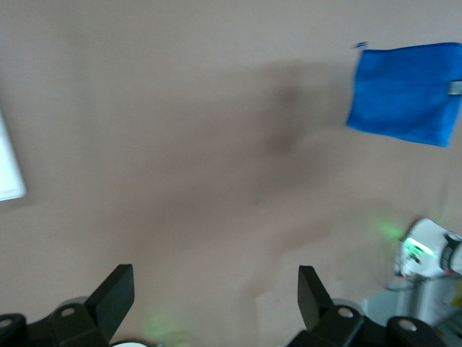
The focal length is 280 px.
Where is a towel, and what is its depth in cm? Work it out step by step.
Location: (403, 101)
Opposite edges: (398, 138), (415, 46)
Size in the image = √((415 - 398)² + (138 - 46)²) = 94 px
Physical size ≈ 15.0 cm
Distance = focal length × physical size / size in the image = 280 × 15.0 / 94 = 44.7 cm
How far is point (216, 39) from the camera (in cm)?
53.6
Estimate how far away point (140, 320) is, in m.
0.631
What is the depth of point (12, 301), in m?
0.508
